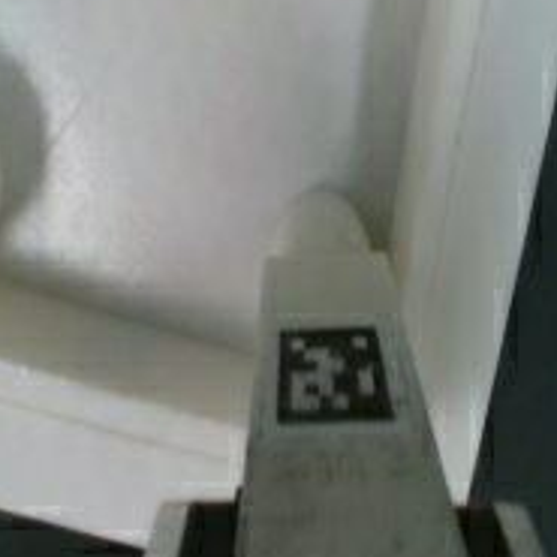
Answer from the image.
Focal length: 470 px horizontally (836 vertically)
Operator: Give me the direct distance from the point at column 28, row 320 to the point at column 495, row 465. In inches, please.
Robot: ~6.0in
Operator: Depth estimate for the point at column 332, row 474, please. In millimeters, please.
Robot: The camera is 65mm from the point at column 332, row 474.
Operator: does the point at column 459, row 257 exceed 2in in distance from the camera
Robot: Yes
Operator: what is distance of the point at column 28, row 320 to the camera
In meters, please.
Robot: Its depth is about 0.143m.
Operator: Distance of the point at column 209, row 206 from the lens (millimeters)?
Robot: Maybe 146mm.
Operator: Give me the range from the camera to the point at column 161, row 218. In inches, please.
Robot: About 5.8in from the camera.
